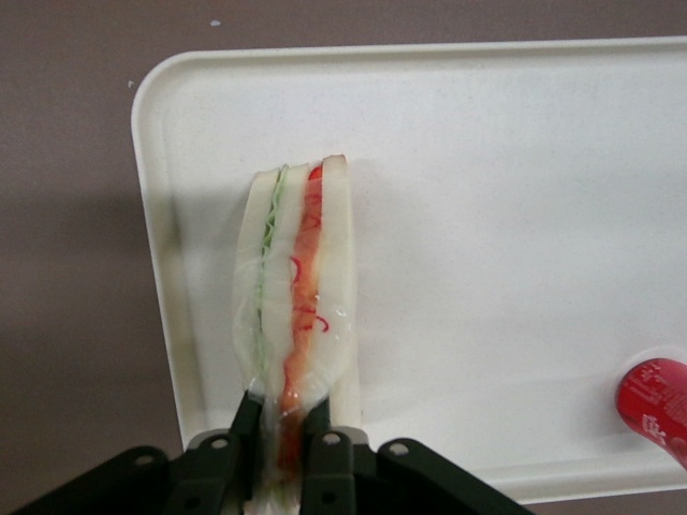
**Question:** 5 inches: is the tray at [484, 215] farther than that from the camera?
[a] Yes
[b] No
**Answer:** a

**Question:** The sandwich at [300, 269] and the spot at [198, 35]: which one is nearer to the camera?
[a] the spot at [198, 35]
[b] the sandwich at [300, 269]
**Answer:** b

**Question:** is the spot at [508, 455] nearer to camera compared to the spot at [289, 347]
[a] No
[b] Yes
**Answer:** a

